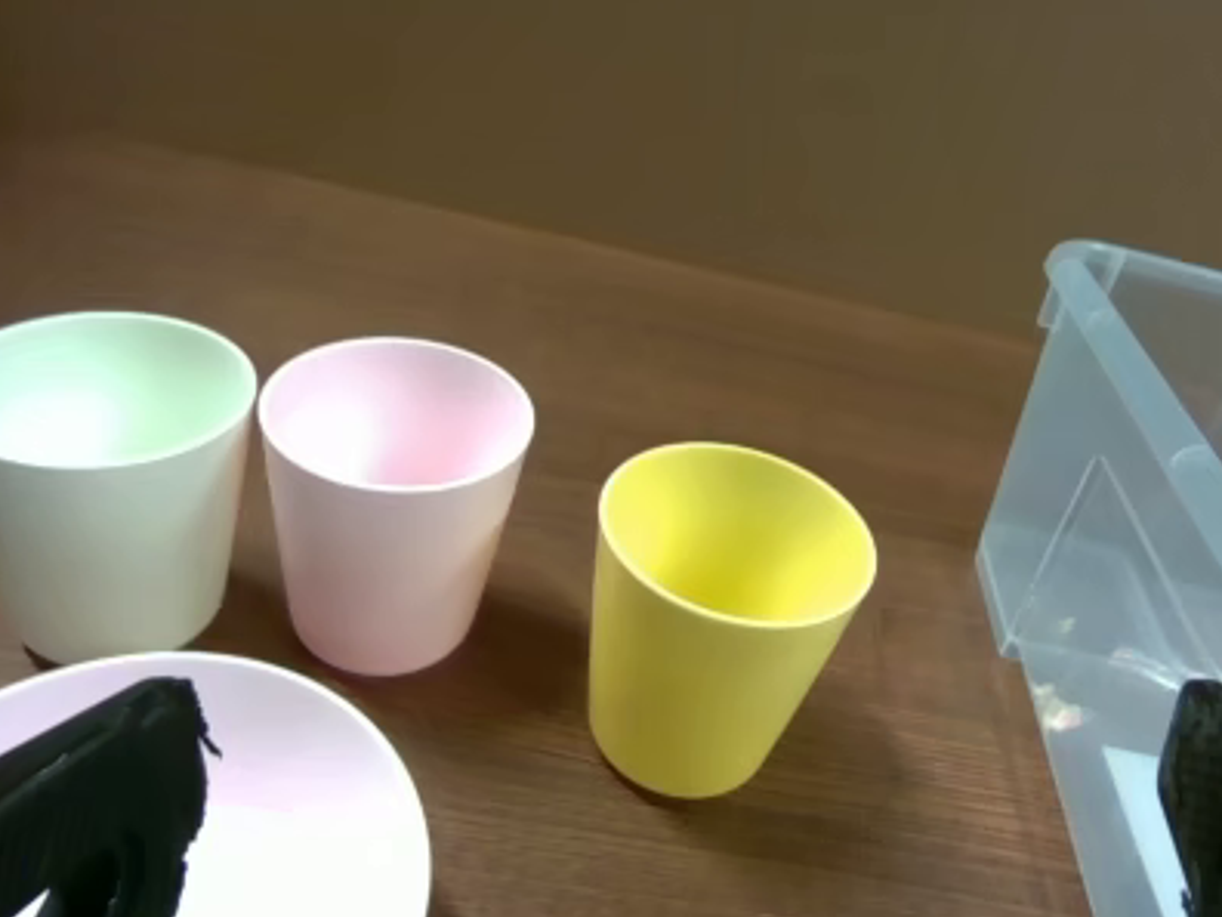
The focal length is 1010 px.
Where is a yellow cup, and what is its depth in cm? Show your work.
Location: (732, 572)
Edge pixels: (718, 792), (744, 447)
Apparent span = √((744 − 718)² + (792 − 447)²) = 346 px
Actual span ≈ 9.9 cm
Distance = focal length × actual span ÷ apparent span = 1010 × 9.9 ÷ 346 = 28.9 cm
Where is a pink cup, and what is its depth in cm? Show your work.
Location: (396, 418)
Edge pixels: (384, 338), (433, 662)
Apparent span = √((433 − 384)² + (662 − 338)²) = 328 px
Actual span ≈ 10.0 cm
Distance = focal length × actual span ÷ apparent span = 1010 × 10.0 ÷ 328 = 30.8 cm
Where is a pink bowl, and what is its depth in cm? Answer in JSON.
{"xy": [307, 856], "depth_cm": 23.5}
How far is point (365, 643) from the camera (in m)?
0.29
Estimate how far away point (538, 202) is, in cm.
61.4
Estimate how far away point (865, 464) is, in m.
0.47
